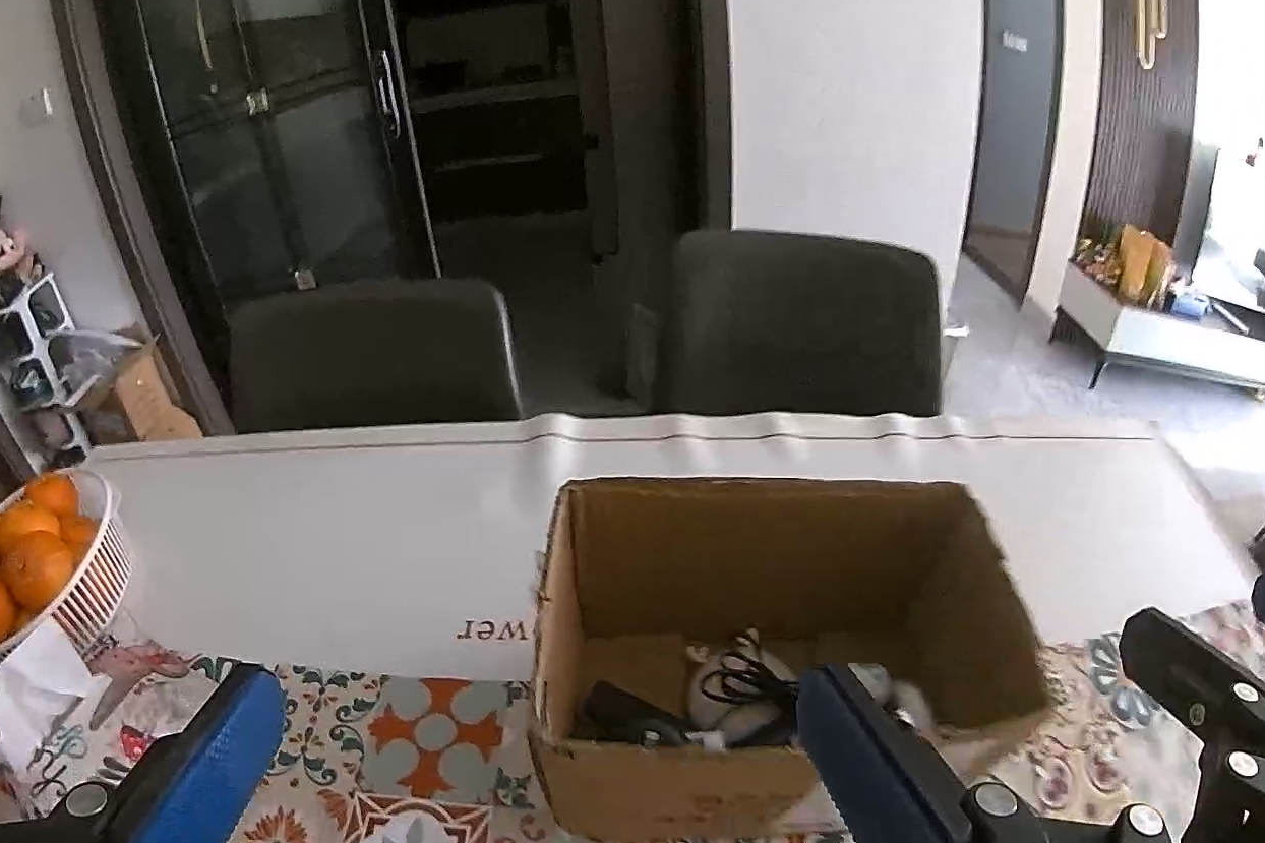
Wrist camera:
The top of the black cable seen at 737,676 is 5.9 centimeters above the table.
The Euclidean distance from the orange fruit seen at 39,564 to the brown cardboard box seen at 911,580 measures 66.9 centimeters.
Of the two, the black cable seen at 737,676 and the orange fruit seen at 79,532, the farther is the orange fruit.
